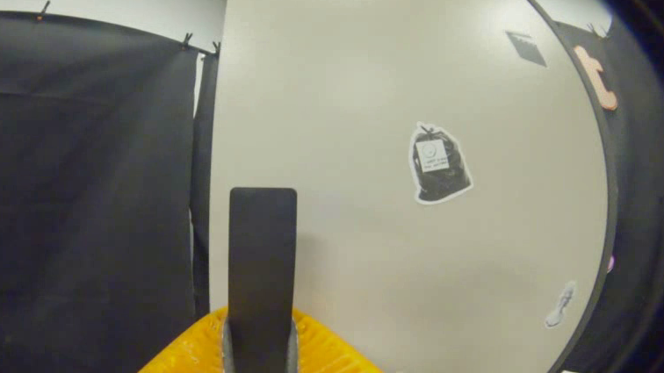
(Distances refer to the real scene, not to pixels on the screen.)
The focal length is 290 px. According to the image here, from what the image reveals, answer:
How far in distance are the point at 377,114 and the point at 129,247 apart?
625 millimetres

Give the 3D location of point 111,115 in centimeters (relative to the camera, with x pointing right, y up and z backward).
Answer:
(-53.2, 22.0, -51.7)

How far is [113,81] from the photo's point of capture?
0.517 meters

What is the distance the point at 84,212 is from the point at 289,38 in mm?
591

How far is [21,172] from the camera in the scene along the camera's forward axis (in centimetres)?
30.7

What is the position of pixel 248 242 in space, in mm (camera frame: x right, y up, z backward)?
(-35, -27, -111)

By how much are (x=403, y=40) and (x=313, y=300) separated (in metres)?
0.190

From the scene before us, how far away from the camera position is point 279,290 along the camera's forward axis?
11.0cm

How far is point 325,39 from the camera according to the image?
0.169m

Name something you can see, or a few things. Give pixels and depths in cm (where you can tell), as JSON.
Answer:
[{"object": "black bag sticker", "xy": [440, 162]}, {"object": "black door handle", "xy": [263, 285], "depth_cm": 10.9}]

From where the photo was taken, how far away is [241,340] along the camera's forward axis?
0.337ft

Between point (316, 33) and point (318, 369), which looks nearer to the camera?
point (318, 369)

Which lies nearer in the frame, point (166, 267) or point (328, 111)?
point (328, 111)

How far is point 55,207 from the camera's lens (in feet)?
1.219

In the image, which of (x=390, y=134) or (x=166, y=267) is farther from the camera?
(x=166, y=267)

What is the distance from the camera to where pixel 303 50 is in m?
0.169

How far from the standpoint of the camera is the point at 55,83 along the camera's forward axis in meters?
0.367

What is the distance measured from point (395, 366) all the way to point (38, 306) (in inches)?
24.73
